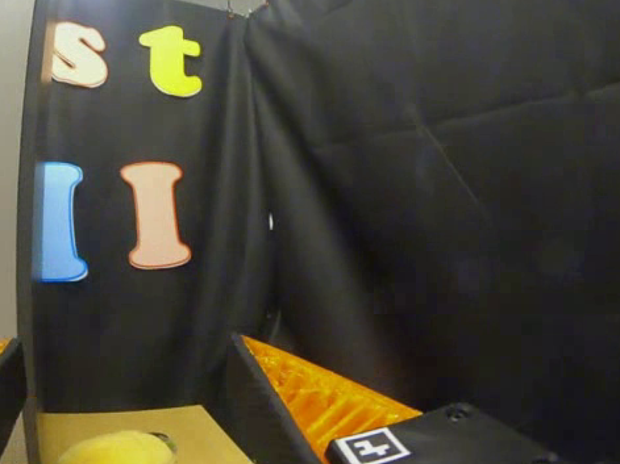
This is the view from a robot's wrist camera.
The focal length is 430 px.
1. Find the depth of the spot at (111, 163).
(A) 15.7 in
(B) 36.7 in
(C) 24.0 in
B
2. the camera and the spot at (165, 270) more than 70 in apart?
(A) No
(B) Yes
A
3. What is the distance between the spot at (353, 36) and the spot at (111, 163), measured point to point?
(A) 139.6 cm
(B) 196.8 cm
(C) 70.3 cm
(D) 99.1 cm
C
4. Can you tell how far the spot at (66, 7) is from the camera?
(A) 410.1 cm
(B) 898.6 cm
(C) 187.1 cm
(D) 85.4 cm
D
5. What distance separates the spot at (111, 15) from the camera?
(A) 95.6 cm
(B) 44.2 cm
A
